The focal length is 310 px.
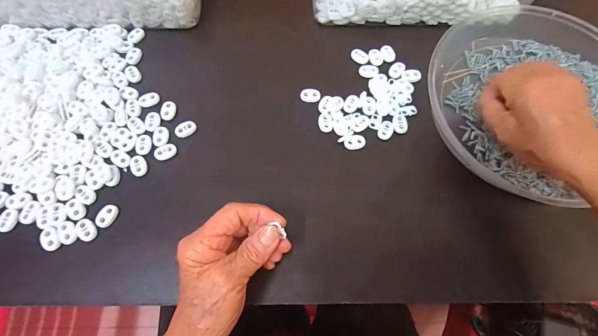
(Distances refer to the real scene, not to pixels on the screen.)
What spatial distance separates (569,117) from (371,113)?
16.8cm

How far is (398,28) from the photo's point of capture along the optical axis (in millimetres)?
408

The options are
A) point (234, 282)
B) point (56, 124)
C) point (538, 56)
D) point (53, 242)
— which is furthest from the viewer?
point (538, 56)

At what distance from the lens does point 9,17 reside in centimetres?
37.3

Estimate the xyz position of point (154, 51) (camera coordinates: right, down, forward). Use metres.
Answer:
(-0.178, -0.143, 0.382)

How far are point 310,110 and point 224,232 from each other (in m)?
0.17

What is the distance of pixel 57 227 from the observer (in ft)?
0.97

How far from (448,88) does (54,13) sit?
1.540ft

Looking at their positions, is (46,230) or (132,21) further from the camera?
(132,21)

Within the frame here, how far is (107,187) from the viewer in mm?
314

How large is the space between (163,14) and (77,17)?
10.9cm

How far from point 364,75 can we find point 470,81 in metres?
0.12

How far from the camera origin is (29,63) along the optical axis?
1.128ft

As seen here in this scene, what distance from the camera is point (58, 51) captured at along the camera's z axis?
0.36 metres

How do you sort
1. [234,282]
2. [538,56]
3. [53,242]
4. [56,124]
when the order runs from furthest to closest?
[538,56]
[56,124]
[53,242]
[234,282]

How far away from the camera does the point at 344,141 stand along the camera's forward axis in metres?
0.33

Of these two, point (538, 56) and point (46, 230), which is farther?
point (538, 56)

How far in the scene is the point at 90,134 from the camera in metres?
0.33

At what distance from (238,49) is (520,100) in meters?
0.31

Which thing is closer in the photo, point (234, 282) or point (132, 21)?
point (234, 282)

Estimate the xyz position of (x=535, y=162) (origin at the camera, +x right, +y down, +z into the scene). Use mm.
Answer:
(194, -5, 255)

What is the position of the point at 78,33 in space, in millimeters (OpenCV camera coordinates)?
(-265, -162, 374)

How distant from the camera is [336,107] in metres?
0.35
